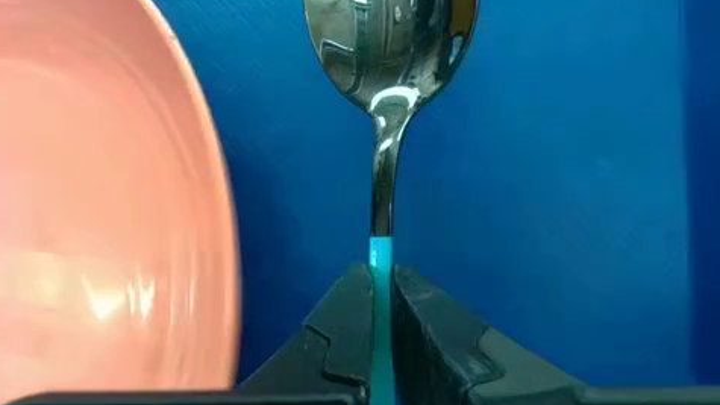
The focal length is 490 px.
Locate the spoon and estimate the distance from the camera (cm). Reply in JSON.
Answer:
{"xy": [388, 28], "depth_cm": 11.1}

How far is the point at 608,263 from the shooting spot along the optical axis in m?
0.133

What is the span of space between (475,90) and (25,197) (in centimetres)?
15.3

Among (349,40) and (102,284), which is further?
(102,284)

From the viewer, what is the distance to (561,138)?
0.141 m

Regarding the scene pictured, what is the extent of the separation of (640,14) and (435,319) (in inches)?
4.65

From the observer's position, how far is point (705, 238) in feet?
0.424

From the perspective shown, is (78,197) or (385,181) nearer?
(385,181)

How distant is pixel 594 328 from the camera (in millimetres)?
131

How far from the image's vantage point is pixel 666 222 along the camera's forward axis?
0.132 metres

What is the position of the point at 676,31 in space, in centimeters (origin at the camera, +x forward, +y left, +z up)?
(14.0, -8.9, 4.8)

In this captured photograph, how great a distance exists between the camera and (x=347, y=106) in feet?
0.506

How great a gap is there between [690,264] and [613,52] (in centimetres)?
6.2

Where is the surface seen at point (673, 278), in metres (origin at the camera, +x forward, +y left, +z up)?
(0.130, -0.082, -0.020)

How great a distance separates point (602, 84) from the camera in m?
0.141

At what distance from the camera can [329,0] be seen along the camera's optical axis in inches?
4.40

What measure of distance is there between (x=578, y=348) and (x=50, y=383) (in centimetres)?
15.9

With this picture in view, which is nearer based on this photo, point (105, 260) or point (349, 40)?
point (349, 40)
